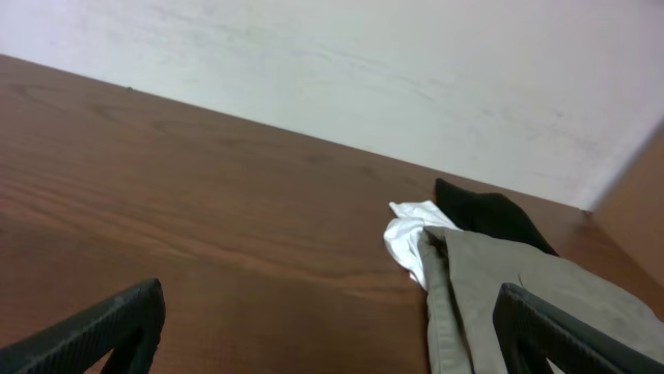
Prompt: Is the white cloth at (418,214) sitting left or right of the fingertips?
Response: From what I can see, right.

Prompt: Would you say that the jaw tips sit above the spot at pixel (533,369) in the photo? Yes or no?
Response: Yes.

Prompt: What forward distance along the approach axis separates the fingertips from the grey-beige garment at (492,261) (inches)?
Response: Something like 8 inches.

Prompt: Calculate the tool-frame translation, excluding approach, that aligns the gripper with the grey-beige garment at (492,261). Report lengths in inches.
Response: You'd move 6 inches to the right and 5 inches down.

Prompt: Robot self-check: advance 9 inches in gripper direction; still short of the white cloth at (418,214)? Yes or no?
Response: Yes

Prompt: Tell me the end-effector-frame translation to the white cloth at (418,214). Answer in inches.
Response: The fingertips will meet the white cloth at (418,214) after a gripper-frame move of 5 inches to the right, 6 inches down and 13 inches forward.

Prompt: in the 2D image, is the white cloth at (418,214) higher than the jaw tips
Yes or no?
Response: Yes.

